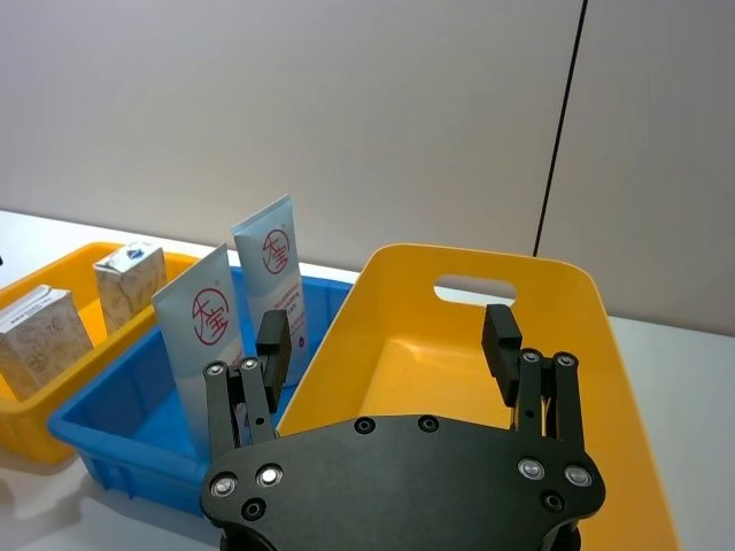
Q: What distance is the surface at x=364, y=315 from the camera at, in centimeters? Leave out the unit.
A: 40.2
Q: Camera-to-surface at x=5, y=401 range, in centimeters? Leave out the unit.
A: 32.3
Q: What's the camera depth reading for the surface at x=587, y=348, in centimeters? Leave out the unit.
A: 32.6
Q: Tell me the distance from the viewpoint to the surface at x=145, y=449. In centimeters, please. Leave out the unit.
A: 28.9
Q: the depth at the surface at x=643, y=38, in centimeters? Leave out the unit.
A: 37.9
